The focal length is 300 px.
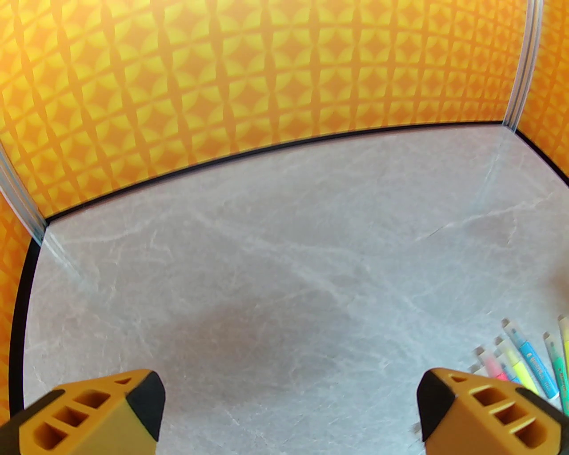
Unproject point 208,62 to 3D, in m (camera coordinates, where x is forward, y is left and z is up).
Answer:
(0.371, 0.110, 0.260)

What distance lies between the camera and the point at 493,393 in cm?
6.3

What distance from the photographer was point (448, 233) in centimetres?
36.3

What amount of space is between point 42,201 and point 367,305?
58.3 centimetres

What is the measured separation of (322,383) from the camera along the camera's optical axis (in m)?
0.26

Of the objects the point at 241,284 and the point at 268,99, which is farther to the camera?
the point at 268,99

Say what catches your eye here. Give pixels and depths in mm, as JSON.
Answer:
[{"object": "pens", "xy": [518, 366], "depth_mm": 225}]

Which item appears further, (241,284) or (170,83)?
(170,83)

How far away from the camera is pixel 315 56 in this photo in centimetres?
40.7

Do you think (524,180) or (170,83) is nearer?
(170,83)

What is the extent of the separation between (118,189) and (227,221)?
24.6cm

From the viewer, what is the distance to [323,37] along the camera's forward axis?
0.38 metres

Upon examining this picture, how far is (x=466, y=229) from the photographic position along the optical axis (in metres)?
0.36

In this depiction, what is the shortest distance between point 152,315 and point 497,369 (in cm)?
39.4

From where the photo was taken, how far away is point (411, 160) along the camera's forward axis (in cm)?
46.7

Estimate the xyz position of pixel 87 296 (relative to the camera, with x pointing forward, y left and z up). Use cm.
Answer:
(32.8, 26.1, -7.6)

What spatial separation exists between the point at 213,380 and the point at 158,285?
13.6 cm

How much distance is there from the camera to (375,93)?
486 millimetres
